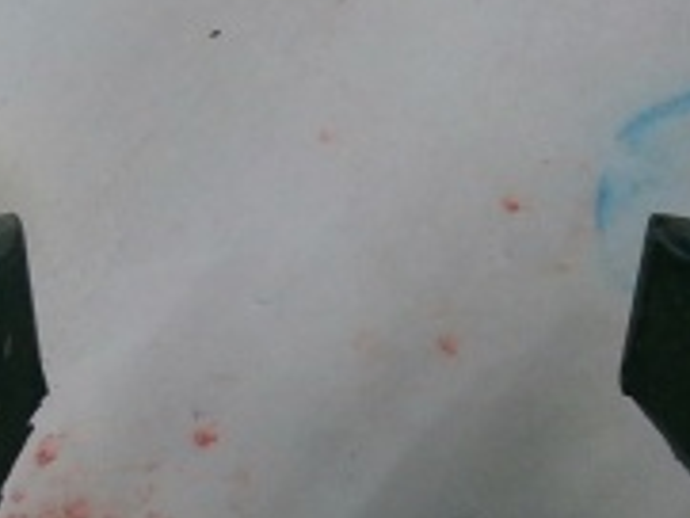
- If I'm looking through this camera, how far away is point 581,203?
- 149 millimeters
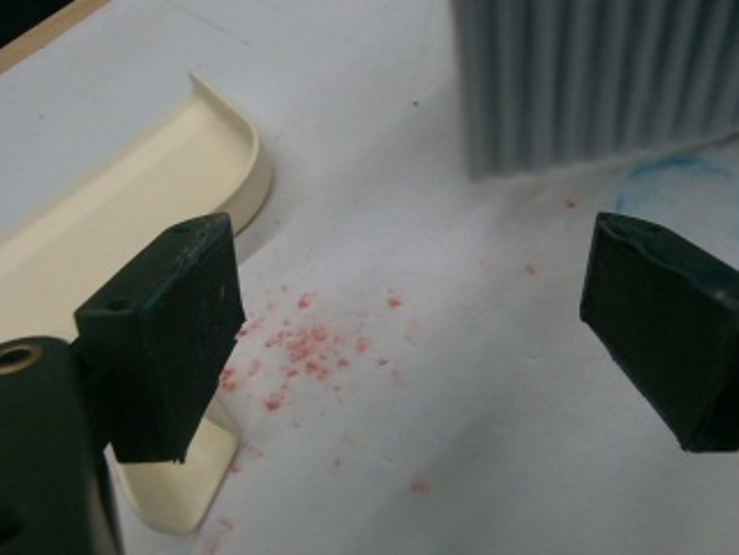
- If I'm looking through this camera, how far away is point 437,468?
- 137 millimeters
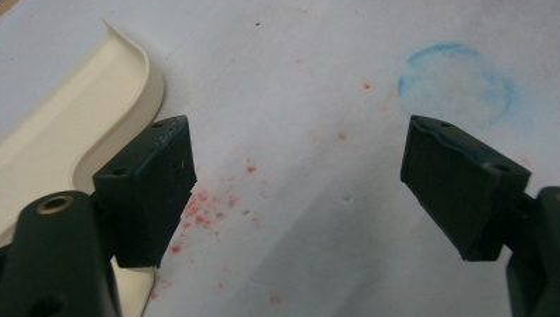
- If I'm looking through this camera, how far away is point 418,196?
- 97 millimeters
